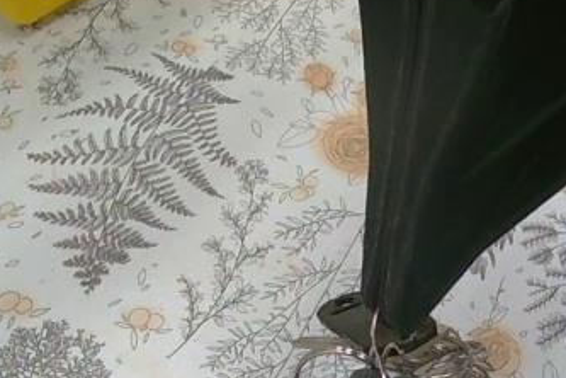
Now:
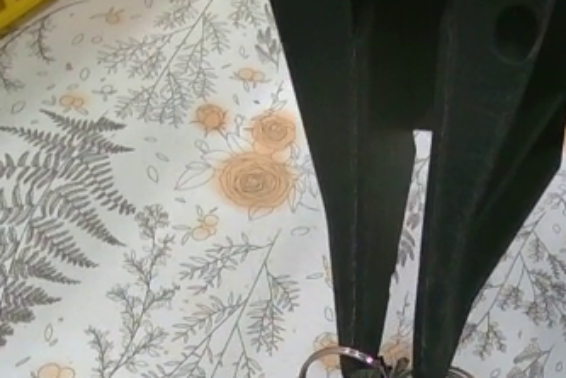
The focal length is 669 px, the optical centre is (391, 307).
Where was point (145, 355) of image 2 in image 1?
[233, 310]
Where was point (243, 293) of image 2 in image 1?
[336, 259]
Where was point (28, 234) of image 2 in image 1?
[130, 176]
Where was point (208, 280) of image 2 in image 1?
[302, 241]
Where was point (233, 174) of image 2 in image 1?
[336, 137]
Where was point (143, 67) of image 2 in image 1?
[256, 19]
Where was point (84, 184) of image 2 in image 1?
[188, 132]
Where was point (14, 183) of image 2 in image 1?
[121, 124]
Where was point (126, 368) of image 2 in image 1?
[214, 321]
